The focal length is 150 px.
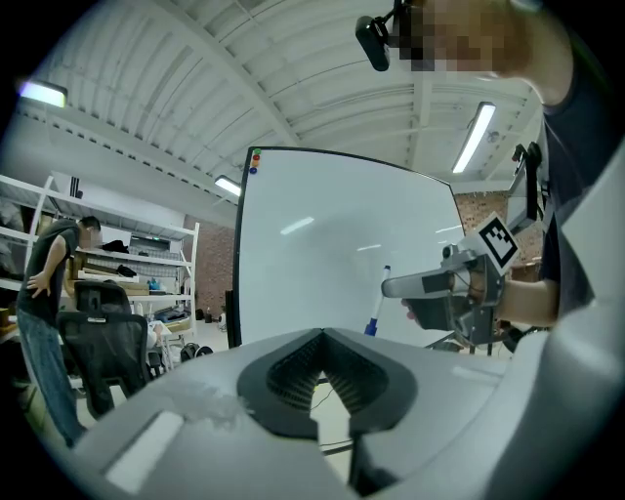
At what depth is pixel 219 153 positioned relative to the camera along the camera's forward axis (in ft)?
5.170

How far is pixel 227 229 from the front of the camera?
3819 mm

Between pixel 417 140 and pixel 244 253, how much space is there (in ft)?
7.266

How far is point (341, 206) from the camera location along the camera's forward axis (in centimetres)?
52.5

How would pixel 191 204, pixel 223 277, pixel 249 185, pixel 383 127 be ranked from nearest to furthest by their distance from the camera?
pixel 249 185
pixel 383 127
pixel 191 204
pixel 223 277

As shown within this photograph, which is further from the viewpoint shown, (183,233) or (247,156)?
(183,233)

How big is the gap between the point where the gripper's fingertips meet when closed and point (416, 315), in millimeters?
169

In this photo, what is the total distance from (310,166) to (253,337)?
0.633 meters

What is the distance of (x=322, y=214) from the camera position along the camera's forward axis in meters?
0.505

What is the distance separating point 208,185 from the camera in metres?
1.960

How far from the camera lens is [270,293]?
0.425m

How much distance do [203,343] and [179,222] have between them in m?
4.436

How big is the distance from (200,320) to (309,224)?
16.359 feet

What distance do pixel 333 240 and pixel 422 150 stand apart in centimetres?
220.9

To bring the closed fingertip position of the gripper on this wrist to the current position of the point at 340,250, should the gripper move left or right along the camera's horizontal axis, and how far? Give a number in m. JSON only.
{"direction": "right", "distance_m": 0.075}

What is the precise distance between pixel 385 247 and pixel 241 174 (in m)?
2.428

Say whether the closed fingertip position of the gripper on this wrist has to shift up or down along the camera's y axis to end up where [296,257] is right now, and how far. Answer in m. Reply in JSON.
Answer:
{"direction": "up", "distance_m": 0.038}

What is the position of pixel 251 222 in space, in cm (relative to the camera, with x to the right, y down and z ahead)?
(-20.8, -9.8, 45.2)

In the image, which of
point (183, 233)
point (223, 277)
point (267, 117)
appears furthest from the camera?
point (223, 277)

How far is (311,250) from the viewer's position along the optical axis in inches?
18.65

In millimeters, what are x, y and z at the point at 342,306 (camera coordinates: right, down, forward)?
(86, 174, 457)

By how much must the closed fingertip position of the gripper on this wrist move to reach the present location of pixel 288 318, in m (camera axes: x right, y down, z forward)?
(-0.089, 0.147, 0.310)

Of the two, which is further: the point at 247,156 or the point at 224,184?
the point at 224,184

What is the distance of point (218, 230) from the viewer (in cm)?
394.6

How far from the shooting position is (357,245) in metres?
0.508

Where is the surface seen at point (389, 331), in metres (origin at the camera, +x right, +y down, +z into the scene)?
(0.267, 0.288, 0.468)
